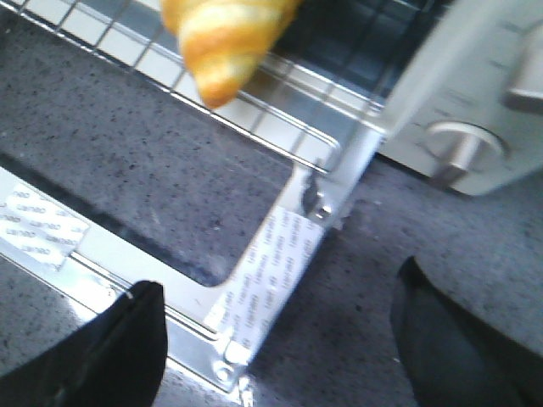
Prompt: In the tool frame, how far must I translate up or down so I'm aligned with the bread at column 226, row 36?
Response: Up 71 millimetres.

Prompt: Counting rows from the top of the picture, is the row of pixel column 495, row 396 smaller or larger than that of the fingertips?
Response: Larger.

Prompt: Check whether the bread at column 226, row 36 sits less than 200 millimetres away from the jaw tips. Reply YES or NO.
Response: YES.

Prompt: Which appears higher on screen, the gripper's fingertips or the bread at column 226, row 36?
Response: The bread at column 226, row 36.

